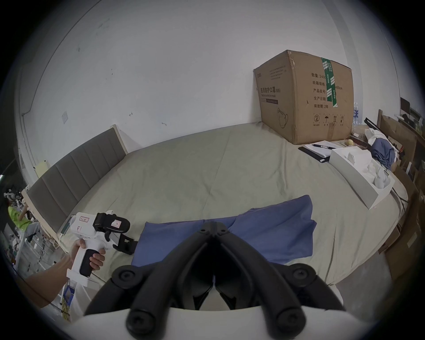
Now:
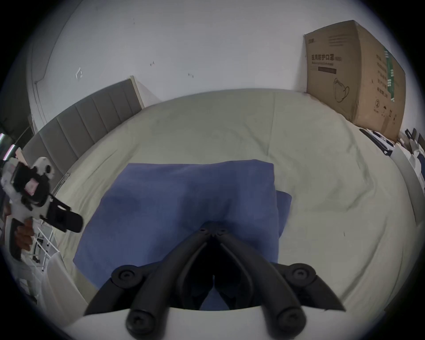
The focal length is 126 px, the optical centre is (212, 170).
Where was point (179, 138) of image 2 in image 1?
[162, 188]
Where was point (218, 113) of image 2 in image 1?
[185, 164]
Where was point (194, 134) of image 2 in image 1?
[170, 184]
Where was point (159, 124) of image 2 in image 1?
[145, 176]
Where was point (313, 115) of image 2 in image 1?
[253, 151]
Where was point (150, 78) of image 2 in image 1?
[130, 127]
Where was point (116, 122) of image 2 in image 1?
[106, 168]
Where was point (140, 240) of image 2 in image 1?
[152, 239]
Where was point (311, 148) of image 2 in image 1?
[238, 183]
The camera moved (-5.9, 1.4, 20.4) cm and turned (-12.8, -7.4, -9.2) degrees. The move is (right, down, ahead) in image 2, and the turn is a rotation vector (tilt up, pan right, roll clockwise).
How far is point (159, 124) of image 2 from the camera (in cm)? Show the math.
In image 1: (145, 176)
Lens distortion: too large to triangulate
Depth by eye ≈ 43.9 cm
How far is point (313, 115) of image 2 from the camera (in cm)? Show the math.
In image 1: (253, 151)
Lens distortion: too large to triangulate
Depth by eye ≈ 32.1 cm
